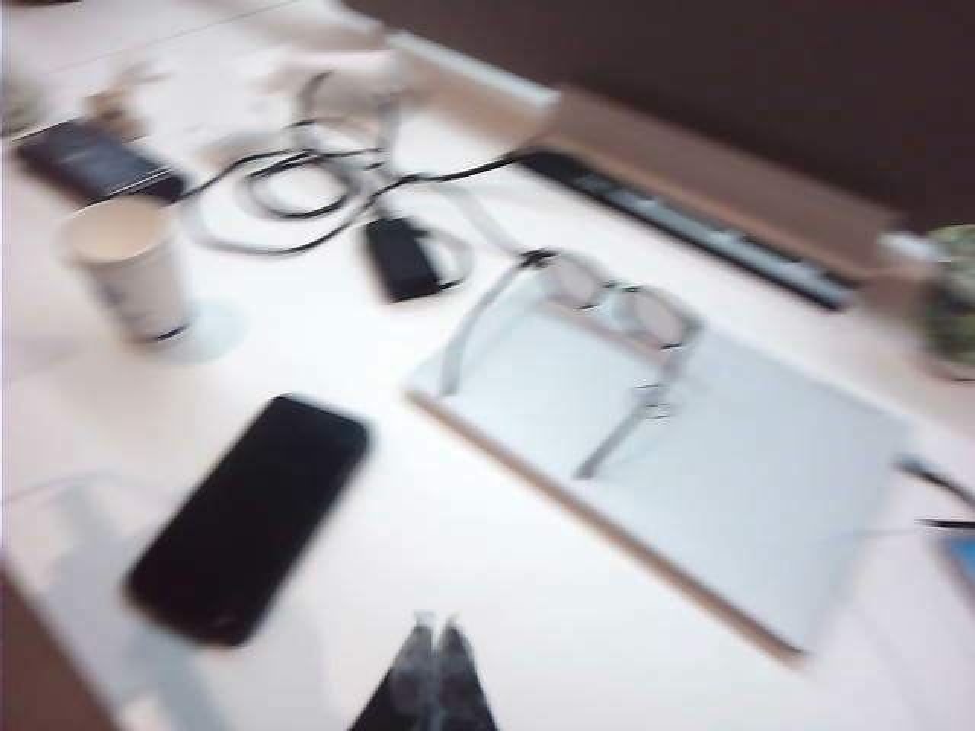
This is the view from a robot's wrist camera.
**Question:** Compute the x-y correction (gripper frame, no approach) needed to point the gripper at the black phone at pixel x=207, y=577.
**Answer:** Left 157 mm / down 225 mm

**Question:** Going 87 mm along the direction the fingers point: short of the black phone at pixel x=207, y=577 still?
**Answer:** Yes

